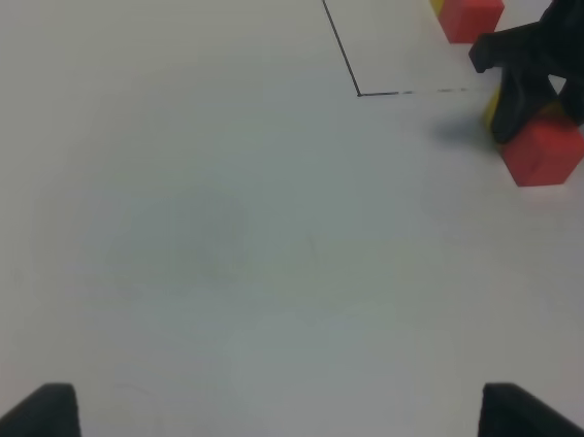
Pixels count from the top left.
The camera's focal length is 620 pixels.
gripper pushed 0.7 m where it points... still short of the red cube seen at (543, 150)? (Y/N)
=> N.
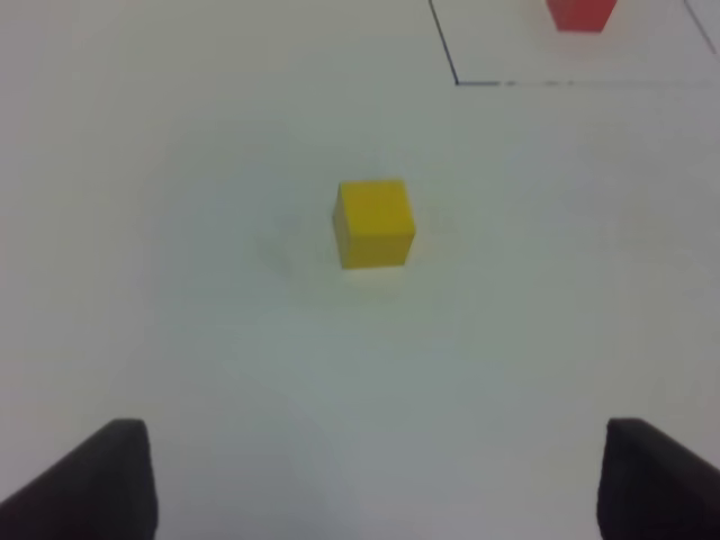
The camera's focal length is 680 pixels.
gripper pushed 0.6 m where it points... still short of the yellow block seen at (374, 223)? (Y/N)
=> N.
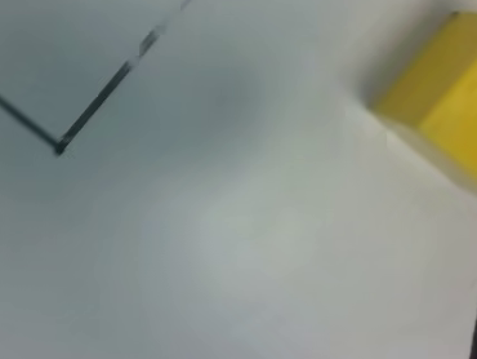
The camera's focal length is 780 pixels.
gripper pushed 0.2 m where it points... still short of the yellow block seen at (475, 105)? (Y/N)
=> N.
